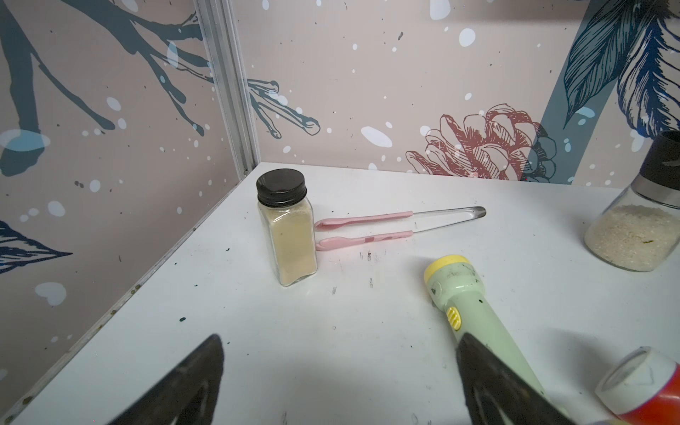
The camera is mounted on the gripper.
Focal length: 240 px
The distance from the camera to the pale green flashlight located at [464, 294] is 7.7 inches.
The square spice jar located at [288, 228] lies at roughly 8.3 inches from the camera.
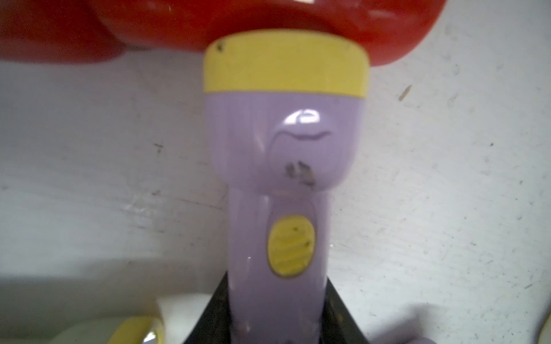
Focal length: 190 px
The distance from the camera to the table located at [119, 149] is 2.9 inches.
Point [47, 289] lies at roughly 3.2 inches from the camera.
